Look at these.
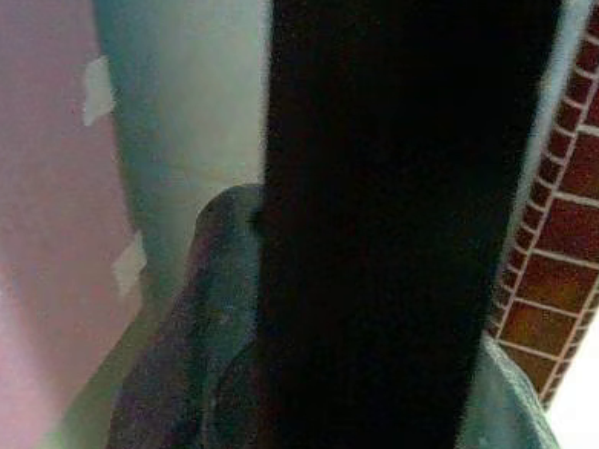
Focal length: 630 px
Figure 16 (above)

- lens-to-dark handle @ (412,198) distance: 0.05 metres
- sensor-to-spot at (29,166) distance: 0.33 metres
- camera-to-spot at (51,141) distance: 0.35 metres
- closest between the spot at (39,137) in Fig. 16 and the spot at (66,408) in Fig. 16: The spot at (39,137) in Fig. 16
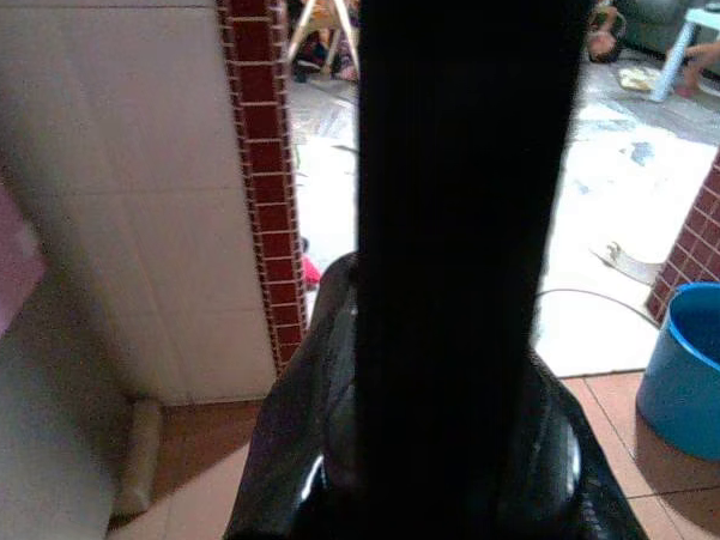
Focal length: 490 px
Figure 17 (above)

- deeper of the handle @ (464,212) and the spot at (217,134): The spot at (217,134)
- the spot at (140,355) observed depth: 0.92 metres
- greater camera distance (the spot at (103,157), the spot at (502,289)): The spot at (103,157)
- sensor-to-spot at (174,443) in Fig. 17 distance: 0.95 metres
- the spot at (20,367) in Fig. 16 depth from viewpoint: 0.37 metres
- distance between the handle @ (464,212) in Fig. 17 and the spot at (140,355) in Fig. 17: 0.98 metres
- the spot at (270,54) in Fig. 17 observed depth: 0.61 metres
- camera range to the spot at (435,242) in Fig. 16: 0.05 metres
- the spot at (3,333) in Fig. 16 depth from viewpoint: 0.35 metres
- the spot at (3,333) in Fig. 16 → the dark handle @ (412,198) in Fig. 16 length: 0.35 metres
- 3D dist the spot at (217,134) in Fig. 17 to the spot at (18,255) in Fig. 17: 0.28 metres
